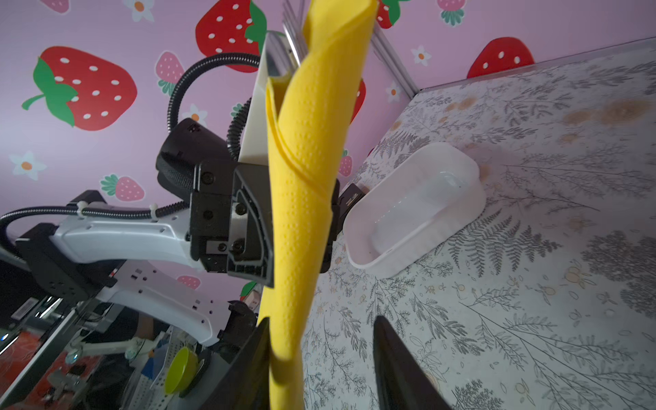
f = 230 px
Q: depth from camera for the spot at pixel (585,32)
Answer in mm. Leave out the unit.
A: 381
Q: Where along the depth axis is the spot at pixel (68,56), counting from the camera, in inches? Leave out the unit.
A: 20.3
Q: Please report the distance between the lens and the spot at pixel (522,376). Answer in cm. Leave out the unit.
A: 22.4
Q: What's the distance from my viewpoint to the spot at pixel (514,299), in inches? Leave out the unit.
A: 10.3
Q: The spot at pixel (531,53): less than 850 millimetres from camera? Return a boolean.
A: True
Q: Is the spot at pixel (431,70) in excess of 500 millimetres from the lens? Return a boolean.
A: True
